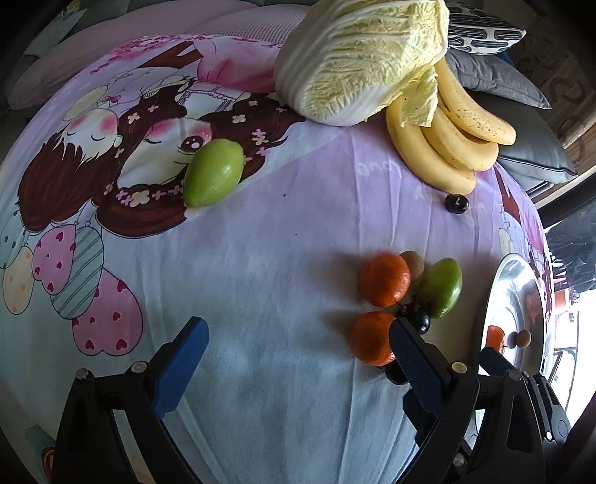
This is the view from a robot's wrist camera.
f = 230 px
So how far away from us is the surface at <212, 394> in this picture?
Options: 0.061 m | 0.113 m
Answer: 0.113 m
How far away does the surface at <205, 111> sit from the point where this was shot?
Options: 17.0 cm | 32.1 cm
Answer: 17.0 cm
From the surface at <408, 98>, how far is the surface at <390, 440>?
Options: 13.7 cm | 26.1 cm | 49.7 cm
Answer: 26.1 cm
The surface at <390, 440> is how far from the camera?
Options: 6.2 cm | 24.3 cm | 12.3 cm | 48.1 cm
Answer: 12.3 cm
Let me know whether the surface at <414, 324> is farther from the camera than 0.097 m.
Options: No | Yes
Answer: Yes
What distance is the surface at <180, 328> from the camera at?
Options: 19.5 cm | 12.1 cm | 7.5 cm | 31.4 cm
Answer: 12.1 cm
